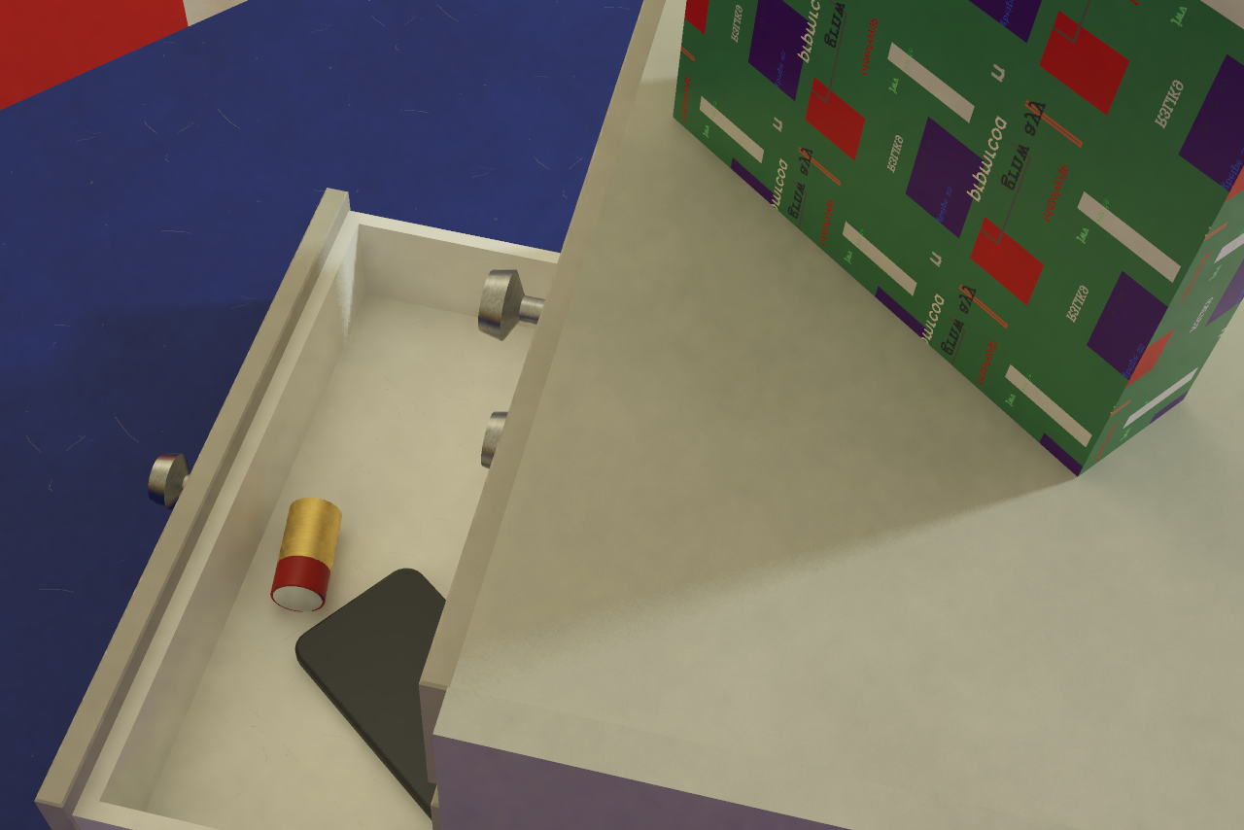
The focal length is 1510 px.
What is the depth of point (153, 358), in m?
0.843
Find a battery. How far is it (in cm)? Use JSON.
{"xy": [306, 555], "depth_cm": 72.3}
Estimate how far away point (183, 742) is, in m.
0.689
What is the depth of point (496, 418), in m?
0.641
